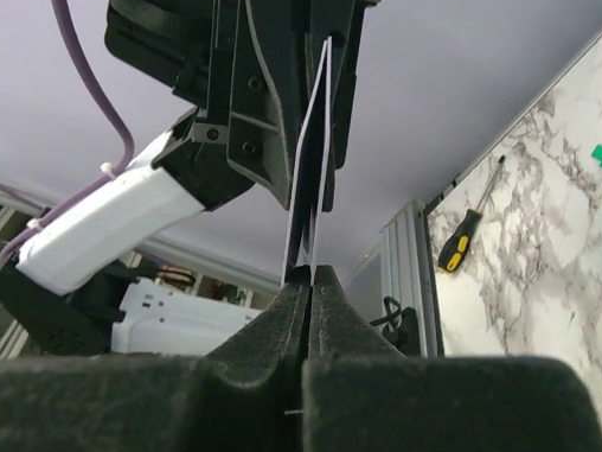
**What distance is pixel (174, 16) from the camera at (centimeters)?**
Around 27.1 cm.

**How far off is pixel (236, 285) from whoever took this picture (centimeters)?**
Around 87.1 cm.

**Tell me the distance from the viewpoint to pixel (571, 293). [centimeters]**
Around 38.2 cm.

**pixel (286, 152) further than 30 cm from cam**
No.

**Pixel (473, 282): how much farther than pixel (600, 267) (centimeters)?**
Around 15.0 cm.

